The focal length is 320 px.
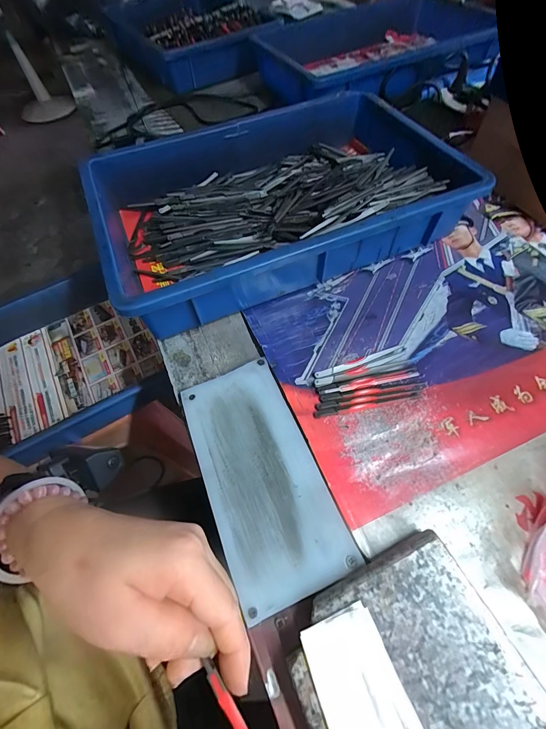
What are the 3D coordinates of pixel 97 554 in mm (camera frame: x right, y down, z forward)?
(-90, 98, 166)

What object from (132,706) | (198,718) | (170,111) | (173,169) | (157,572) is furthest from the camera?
(170,111)

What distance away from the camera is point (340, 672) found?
0.641 feet

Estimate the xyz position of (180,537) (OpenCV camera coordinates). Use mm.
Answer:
(-52, 97, 182)

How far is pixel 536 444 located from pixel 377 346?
0.163m

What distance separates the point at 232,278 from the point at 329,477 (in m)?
0.202

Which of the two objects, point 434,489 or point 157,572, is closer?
point 157,572

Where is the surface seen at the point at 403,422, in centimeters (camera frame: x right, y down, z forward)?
(12.1, 5.4, 30.0)

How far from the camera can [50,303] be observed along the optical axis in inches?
23.97

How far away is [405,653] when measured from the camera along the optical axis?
0.200 metres

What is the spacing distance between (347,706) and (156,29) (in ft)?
3.765

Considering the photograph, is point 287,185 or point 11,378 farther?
point 11,378

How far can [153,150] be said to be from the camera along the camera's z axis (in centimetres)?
44.2

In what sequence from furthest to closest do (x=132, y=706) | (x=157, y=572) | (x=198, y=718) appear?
(x=198, y=718), (x=132, y=706), (x=157, y=572)

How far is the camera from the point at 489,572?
0.240 meters

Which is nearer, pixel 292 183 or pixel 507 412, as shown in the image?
pixel 507 412

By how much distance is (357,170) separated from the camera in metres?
0.435

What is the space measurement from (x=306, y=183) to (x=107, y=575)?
0.467 metres

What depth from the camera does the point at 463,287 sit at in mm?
384

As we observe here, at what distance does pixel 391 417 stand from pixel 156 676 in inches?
12.66

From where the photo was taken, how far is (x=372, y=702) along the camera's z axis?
188mm

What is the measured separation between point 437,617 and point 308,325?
0.266 m

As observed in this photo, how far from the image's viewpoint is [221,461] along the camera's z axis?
28.3cm
